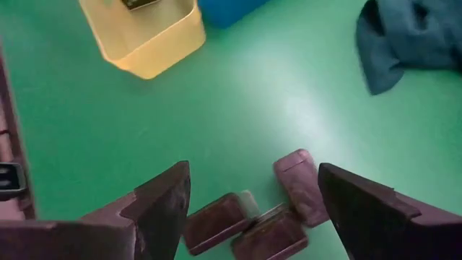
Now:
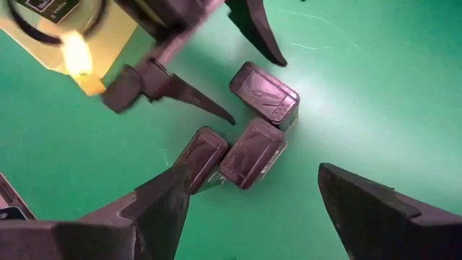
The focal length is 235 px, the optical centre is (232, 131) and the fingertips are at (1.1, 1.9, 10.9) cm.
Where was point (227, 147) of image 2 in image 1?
[250, 224]
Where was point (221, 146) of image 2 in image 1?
[242, 222]
